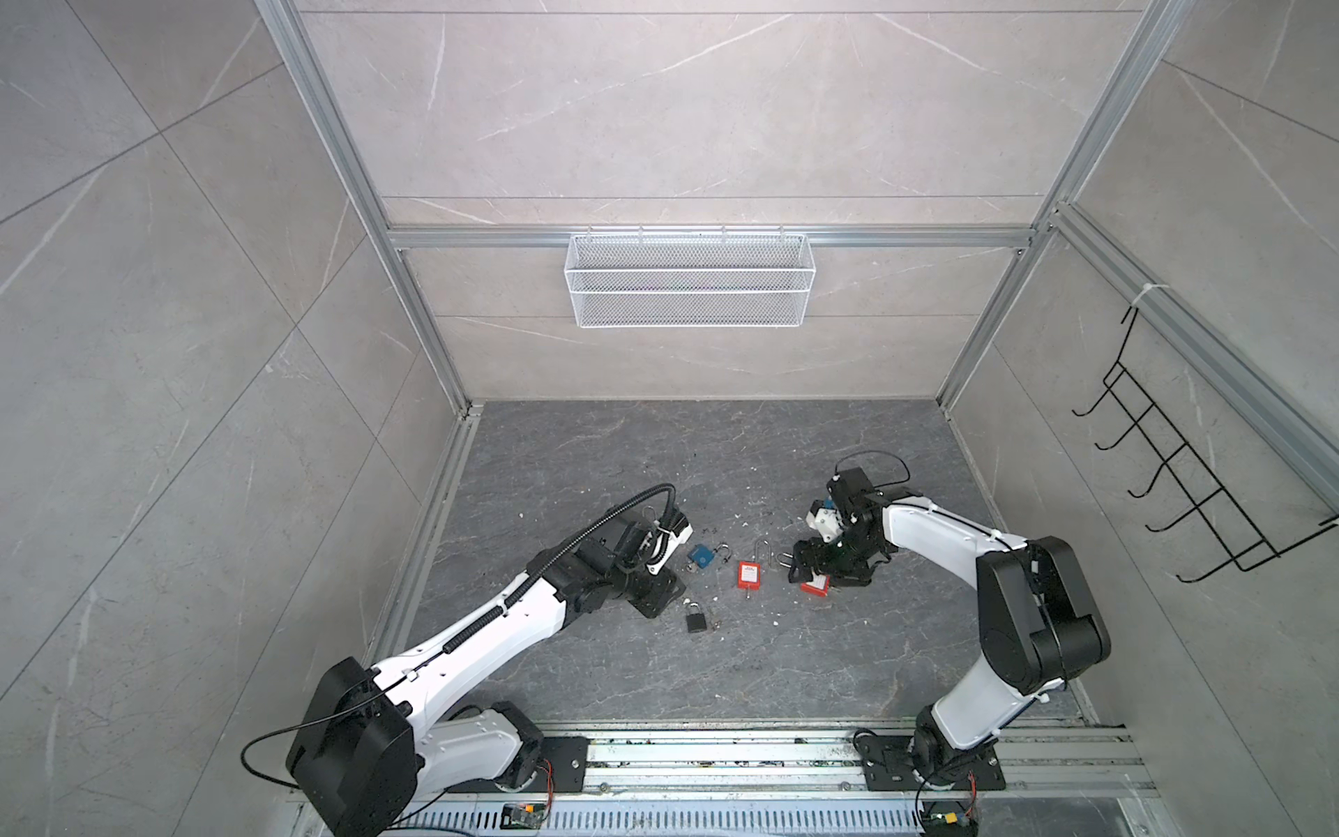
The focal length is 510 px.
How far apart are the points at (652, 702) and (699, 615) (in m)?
0.16
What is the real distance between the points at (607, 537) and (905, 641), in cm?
58.1
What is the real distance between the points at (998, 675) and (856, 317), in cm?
77.5
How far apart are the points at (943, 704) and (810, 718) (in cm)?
22.7
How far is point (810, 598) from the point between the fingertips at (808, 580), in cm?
3.4
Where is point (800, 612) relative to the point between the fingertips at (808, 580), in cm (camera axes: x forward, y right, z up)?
-1.0, -1.6, -5.3
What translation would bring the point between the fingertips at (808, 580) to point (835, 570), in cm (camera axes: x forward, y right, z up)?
-9.3, 2.1, 4.2
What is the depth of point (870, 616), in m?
0.91
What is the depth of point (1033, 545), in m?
0.51
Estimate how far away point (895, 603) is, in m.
0.91
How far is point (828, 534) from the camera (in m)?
0.85
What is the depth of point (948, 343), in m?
1.17
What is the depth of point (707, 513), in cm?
103.4
